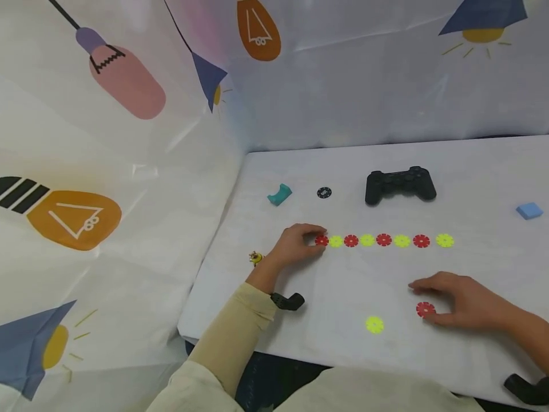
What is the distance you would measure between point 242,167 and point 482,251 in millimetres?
671

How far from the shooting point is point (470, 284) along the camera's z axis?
392 millimetres

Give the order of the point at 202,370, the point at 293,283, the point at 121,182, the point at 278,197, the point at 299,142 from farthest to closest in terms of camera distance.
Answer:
the point at 299,142, the point at 278,197, the point at 293,283, the point at 121,182, the point at 202,370

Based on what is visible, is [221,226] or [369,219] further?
[221,226]

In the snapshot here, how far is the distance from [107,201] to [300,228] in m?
0.35

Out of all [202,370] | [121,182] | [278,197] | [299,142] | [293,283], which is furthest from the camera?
[299,142]

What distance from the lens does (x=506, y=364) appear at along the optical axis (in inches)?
14.70

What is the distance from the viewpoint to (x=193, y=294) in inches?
25.28

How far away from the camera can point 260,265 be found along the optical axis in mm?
522

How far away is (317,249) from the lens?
22.43 inches

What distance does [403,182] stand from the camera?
576 mm

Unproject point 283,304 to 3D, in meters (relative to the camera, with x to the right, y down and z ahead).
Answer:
(0.018, 0.204, 0.485)

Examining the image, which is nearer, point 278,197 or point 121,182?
point 121,182

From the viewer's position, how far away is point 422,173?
0.57 meters

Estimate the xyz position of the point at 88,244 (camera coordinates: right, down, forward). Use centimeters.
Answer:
(-29.6, 6.9, 44.8)

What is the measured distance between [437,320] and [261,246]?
38.7 cm

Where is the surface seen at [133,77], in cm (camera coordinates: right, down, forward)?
(-22.8, -23.3, 45.1)

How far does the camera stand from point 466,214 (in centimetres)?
52.9

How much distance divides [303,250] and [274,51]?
47.1cm

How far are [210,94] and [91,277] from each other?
473 mm

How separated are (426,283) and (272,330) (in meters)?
0.32

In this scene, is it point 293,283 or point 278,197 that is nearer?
point 293,283

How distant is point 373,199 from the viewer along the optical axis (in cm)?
60.6
